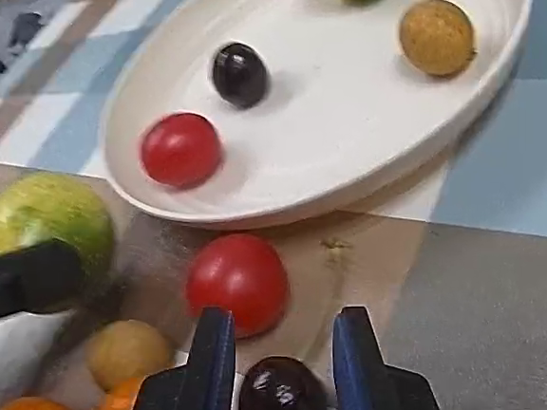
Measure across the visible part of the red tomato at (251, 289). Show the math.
Real size ≈ 3.1 cm
Edges: (193, 258), (287, 309)
Apparent size = √((287 - 193)² + (309 - 258)²) = 107 px
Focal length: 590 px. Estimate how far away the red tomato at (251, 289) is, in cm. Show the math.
Depth = focal length × real size / apparent size = 590 × 3.1 / 107 = 17.1 cm
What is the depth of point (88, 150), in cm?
31.0
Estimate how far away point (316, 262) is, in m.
0.186
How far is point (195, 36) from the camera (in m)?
0.306
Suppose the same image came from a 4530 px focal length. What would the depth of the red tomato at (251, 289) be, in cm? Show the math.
Depth = focal length × real size / apparent size = 4530 × 3.1 / 107 = 131.2 cm
